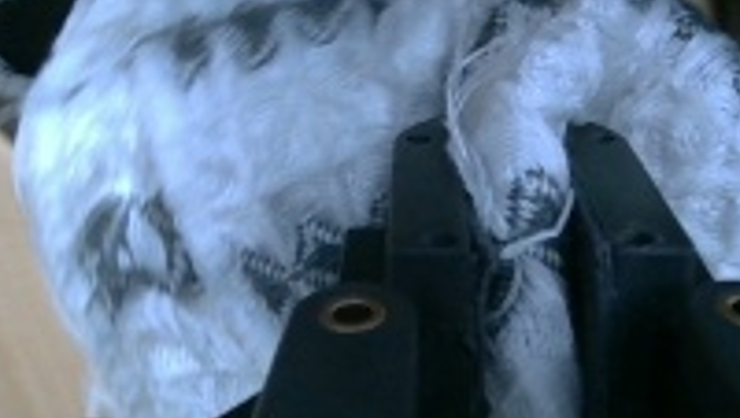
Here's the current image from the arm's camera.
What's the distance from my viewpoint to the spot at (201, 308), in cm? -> 9.7 centimeters
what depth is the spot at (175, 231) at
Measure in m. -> 0.099 meters
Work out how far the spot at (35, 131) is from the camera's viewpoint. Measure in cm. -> 10.5 centimeters
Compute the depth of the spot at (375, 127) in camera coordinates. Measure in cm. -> 10.4 centimeters
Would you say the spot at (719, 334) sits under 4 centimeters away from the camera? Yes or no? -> no
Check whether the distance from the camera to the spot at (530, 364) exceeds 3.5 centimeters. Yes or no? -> yes
